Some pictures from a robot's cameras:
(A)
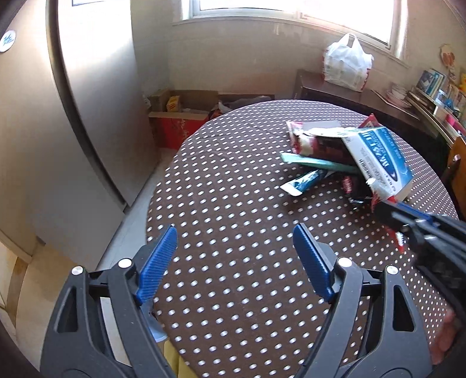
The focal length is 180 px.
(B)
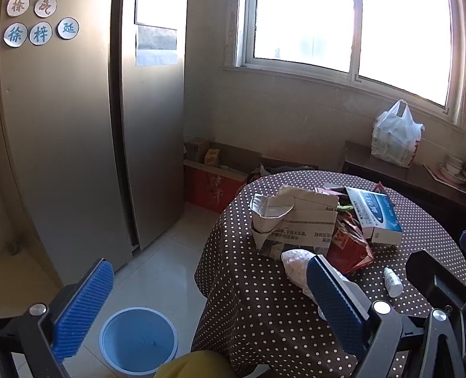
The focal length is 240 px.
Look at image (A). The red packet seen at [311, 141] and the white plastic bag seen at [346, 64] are 80.1 centimetres apart.
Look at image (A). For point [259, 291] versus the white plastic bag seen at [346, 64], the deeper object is the white plastic bag seen at [346, 64].
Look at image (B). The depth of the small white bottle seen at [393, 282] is 27.0 centimetres.
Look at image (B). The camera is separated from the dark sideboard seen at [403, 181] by 83.4 centimetres.
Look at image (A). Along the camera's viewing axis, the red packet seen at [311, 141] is 21.7 centimetres out.
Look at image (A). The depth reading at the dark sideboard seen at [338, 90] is 64.2 centimetres.
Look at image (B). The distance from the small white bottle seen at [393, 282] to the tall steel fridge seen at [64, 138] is 89.1 centimetres.
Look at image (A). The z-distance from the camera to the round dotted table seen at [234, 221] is 17.4 centimetres.
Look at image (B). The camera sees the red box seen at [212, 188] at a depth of 151.8 centimetres.
